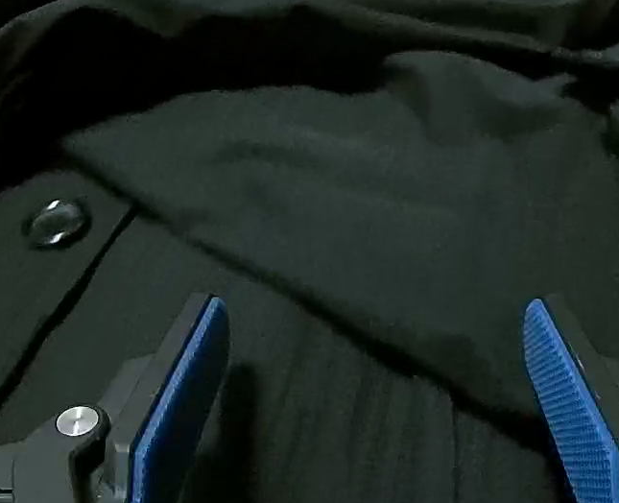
Camera-to-coat at x=284, y=114 range?
A: 191 mm
B: 108 mm

A

Which is closer: the spot at x=457, y=499, the spot at x=236, y=258?
A: the spot at x=457, y=499
B: the spot at x=236, y=258

A

Distance of the coat at x=284, y=114 relative to the spot at x=457, y=499?
A: 62 mm
B: 128 mm
C: 30 mm
D: 264 mm

B

how far away is the spot at x=408, y=213 from the camera in this shot
A: 312 mm
B: 156 mm
C: 624 mm

B

Can you see whether the spot at x=539, y=97 or the spot at x=539, y=330 is farther from the camera?
A: the spot at x=539, y=330
B: the spot at x=539, y=97

B

